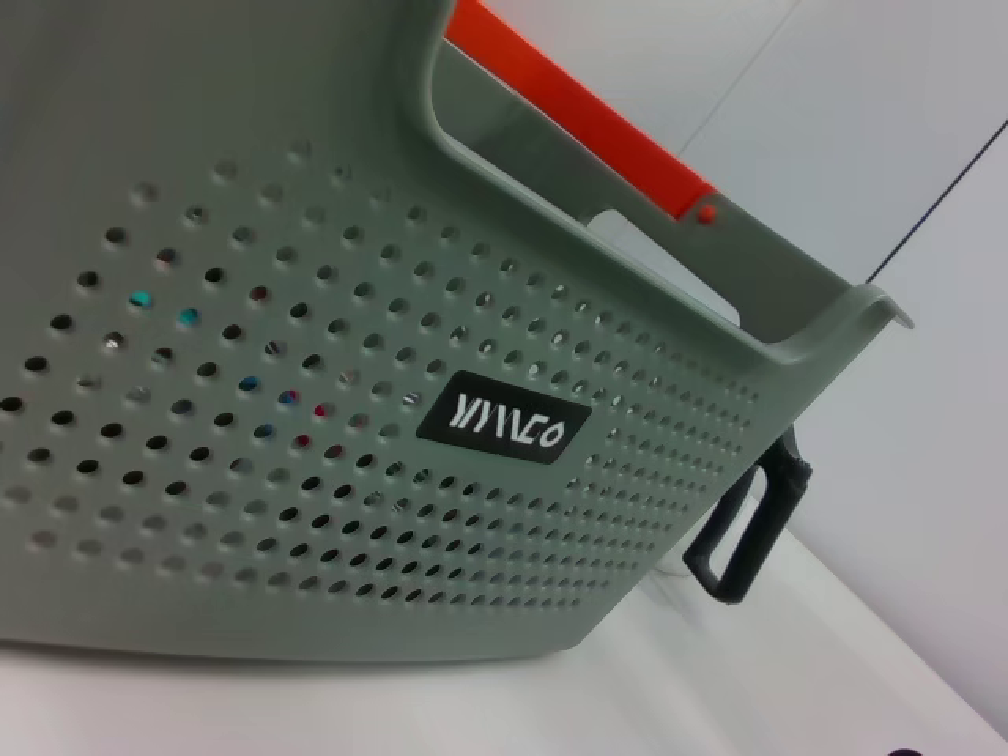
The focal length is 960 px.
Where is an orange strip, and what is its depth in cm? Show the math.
Location: (478, 32)
Endpoints: (563, 126), (589, 93)
Span in pixels = √((589 - 563)² + (126 - 93)²) = 42 px
Physical span ≈ 2.1 cm
Depth = focal length × physical span / span in pixels = 960 × 2.1 / 42 = 48.0 cm
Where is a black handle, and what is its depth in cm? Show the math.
Location: (789, 473)
Endpoints: (706, 589), (794, 436)
Span in pixels = √((794 - 706)² + (589 - 436)²) = 177 px
Physical span ≈ 9.9 cm
Depth = focal length × physical span / span in pixels = 960 × 9.9 / 177 = 53.7 cm
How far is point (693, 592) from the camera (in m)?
0.589
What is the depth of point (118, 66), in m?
0.154
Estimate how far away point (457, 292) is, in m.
0.219
